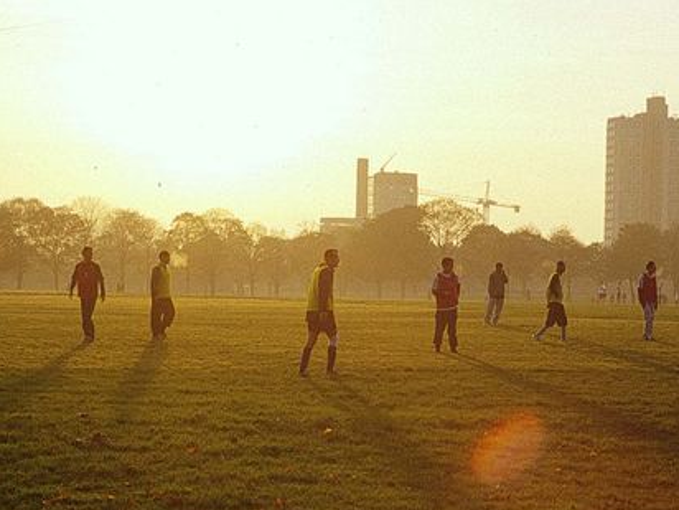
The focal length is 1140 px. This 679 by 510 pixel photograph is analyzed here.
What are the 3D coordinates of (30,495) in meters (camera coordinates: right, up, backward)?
(-3.80, -2.97, -14.27)

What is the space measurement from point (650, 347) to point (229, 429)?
63.5ft

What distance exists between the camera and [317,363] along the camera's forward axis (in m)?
28.7

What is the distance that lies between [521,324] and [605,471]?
33.5m

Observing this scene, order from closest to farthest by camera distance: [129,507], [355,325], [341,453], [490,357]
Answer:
[129,507] → [341,453] → [490,357] → [355,325]

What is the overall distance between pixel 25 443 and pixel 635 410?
10898mm

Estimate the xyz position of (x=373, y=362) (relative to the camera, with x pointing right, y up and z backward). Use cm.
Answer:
(87, -275, -2924)

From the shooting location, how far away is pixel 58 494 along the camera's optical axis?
1436 centimetres

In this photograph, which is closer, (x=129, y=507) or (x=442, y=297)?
(x=129, y=507)

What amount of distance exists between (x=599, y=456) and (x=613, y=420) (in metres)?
3.10

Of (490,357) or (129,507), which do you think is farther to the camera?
(490,357)

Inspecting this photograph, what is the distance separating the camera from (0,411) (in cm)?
1962

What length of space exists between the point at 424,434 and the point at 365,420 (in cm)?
157

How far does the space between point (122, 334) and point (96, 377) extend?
1383 cm

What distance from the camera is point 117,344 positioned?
34029 mm

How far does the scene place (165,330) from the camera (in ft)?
124

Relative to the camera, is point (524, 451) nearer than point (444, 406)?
Yes

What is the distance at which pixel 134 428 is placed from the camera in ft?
61.0

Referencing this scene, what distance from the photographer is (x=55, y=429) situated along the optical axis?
1816 centimetres

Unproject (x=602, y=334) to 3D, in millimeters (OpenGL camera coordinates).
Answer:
(9720, -2918, -41736)

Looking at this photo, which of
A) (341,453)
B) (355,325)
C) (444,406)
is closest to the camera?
(341,453)

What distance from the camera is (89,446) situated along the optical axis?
671 inches

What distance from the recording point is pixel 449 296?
3081cm
